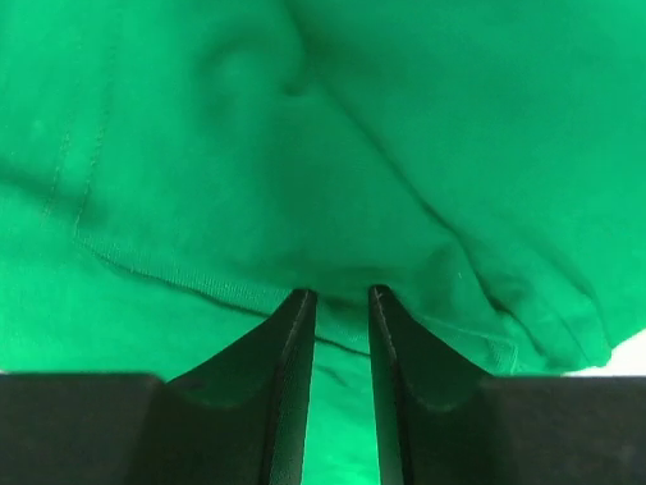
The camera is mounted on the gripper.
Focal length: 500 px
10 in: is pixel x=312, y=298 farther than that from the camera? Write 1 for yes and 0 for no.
0
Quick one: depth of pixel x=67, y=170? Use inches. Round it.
6
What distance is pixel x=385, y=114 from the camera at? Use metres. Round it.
0.12
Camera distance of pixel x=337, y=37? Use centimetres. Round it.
11
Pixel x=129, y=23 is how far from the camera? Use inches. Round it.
4
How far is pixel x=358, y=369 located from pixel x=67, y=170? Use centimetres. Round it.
11
